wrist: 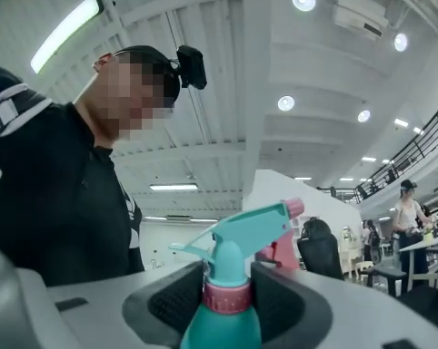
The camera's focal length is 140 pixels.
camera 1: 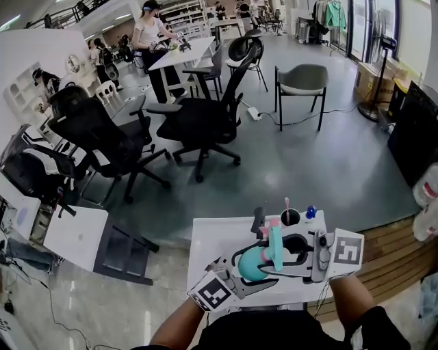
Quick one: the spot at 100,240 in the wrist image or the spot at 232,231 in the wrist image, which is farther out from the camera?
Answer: I think the spot at 100,240 in the wrist image.
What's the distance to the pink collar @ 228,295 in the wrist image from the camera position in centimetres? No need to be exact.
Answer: Approximately 6 cm.
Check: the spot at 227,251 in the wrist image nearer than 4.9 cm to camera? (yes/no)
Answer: no
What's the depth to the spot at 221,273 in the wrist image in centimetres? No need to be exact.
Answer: About 7 cm.
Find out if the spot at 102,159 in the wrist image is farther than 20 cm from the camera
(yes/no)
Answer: yes
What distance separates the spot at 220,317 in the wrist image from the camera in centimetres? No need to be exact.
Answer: The spot at 220,317 in the wrist image sits about 6 cm away.
